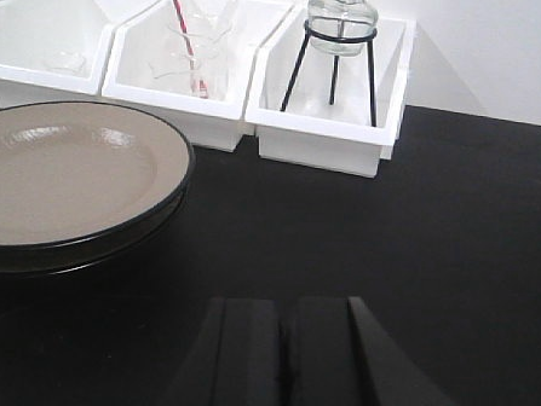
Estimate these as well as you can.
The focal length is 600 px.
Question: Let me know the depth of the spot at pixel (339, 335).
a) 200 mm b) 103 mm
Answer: b

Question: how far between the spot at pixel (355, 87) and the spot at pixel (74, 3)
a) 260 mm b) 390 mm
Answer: b

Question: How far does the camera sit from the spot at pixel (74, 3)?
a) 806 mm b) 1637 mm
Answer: a

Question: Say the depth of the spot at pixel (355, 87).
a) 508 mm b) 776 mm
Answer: b

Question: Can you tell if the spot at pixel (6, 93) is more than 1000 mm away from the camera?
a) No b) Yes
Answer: a

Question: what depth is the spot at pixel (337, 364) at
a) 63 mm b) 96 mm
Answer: b

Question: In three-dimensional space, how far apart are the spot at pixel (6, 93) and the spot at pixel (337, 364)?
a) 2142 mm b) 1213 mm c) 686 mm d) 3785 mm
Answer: c

